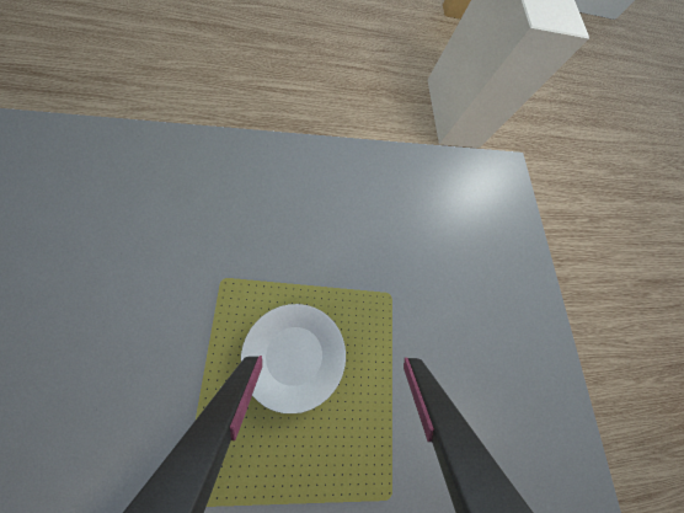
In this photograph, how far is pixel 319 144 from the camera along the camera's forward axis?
52.7 cm

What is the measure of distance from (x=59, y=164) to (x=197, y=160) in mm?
188

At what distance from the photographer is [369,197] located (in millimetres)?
516

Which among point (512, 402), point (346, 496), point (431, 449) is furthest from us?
point (512, 402)

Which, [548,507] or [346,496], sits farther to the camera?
[548,507]

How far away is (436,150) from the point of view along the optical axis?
22.76 inches

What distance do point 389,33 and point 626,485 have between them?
230.1 centimetres

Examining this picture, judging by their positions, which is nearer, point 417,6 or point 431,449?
point 431,449

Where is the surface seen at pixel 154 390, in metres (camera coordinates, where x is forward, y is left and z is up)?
(0.367, 0.240, -0.170)

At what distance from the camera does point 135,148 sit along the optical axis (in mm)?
456

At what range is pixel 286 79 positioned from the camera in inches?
53.69

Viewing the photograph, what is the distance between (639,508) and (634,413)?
33.3cm

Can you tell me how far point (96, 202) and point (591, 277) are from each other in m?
1.82

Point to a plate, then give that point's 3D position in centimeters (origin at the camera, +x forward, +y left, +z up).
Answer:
[295, 358], at (40.6, 6.6, -14.2)

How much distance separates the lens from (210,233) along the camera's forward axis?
441 millimetres

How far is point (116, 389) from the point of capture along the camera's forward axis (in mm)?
360

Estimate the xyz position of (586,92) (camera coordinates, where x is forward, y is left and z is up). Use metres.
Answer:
(1.793, -1.478, 0.997)

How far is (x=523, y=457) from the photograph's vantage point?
0.44 meters
